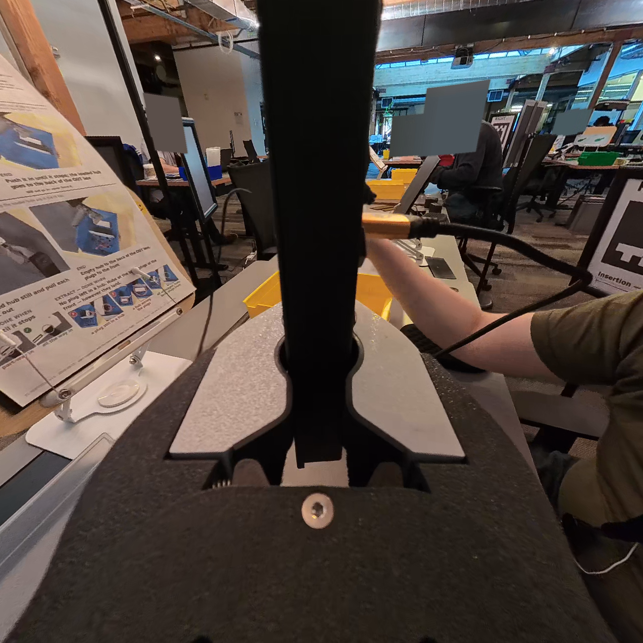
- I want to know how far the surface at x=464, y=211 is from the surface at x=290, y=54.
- Approximately 235.9 cm
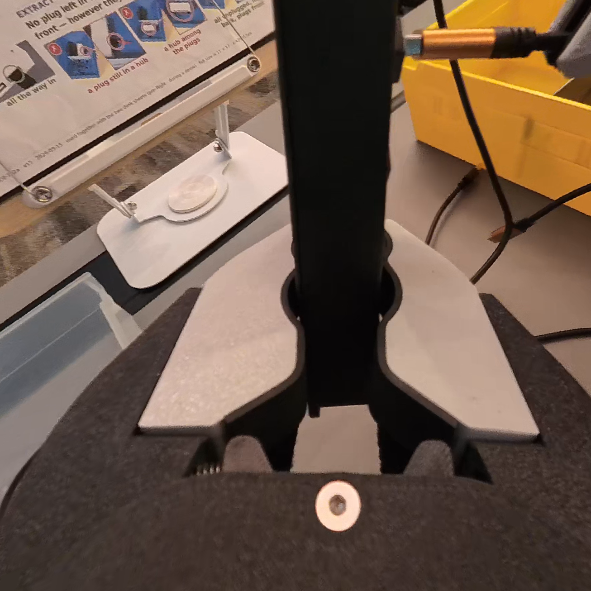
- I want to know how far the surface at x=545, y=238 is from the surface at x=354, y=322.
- Approximately 27.3 cm
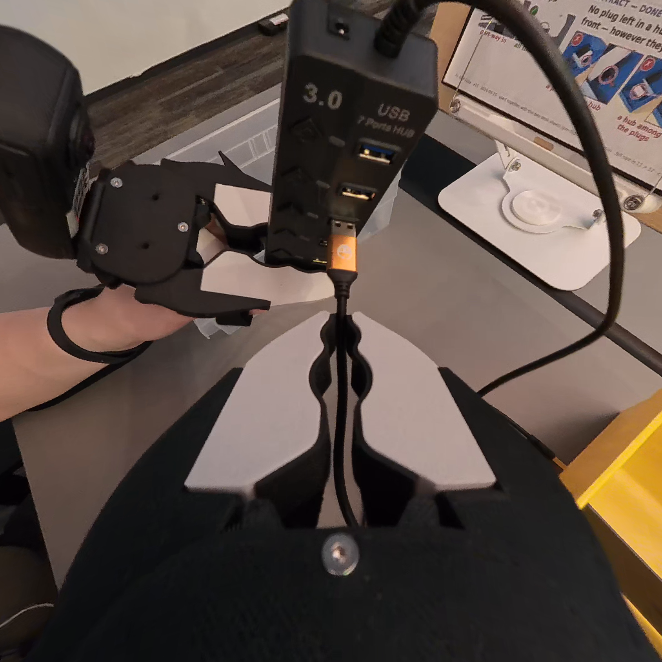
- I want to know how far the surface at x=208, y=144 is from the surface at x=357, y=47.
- Approximately 40.2 cm
